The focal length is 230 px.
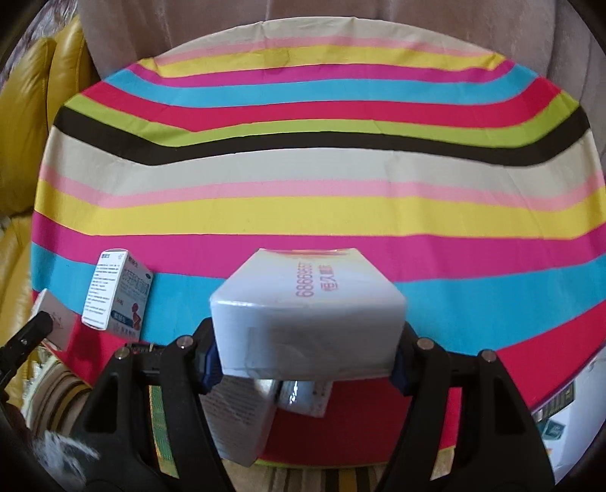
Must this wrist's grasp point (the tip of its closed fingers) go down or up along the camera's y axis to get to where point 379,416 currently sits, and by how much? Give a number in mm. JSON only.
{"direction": "down", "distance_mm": 73}

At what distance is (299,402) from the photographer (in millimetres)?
97

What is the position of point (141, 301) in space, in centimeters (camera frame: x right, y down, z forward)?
(-13.7, 5.4, 15.3)

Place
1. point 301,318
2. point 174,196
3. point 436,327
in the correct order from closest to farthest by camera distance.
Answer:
point 301,318, point 436,327, point 174,196

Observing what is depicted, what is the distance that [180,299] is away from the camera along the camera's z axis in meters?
0.162

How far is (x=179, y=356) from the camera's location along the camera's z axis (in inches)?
2.57

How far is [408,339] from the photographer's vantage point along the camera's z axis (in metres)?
0.080

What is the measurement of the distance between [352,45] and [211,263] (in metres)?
0.461

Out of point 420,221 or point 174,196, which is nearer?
point 420,221

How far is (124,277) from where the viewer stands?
136mm

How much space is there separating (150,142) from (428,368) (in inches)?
16.35

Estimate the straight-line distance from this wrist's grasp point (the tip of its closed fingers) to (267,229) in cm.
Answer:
8.6

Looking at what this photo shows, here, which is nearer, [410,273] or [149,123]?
[410,273]

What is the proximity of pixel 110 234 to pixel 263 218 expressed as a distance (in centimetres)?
20.2

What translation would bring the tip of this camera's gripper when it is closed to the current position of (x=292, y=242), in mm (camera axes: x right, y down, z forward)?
(-12, -32, 57)

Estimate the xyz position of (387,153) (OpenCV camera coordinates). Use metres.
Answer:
(0.095, -0.098, 0.251)

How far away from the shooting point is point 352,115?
0.313 m

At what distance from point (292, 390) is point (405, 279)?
0.110 meters

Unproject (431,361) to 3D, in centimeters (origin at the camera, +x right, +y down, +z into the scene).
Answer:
(4.4, 4.4, 6.5)

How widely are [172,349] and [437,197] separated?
241 millimetres

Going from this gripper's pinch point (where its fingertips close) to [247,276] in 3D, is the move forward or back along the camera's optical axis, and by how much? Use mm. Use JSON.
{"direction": "back", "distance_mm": 36}

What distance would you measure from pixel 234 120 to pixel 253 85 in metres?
0.112

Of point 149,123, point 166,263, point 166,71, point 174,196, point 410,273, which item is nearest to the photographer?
point 410,273

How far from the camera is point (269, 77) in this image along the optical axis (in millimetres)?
373

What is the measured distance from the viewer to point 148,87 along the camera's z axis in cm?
32.1

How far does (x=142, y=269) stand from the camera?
0.160 meters

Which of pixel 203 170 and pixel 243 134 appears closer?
pixel 203 170
